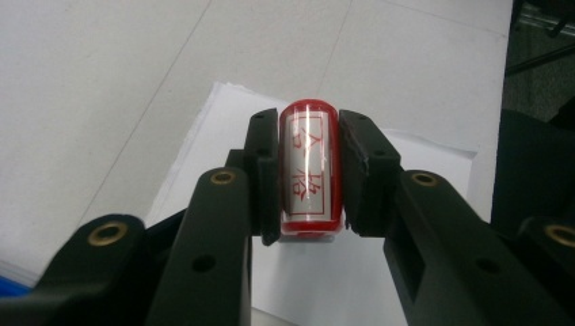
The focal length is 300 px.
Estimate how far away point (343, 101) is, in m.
0.177
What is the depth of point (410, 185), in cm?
7.7
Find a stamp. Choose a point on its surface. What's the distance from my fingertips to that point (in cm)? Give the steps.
Where the fingertips would meet: pixel (300, 150), depth ≈ 10.8 cm
Stamp: pixel (309, 166), depth ≈ 10.2 cm
Forward = object depth − fingertip depth = 10.2 − 10.8 = -0.6 cm
Right of the fingertips ≈ 0.3 cm
Down from the fingertips ≈ 0.6 cm
Straight-line distance = √(forward² + right² + down²) = √((-0.6)² + 0.3² + 0.6²) = 0.9 cm
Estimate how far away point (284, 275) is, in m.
0.140
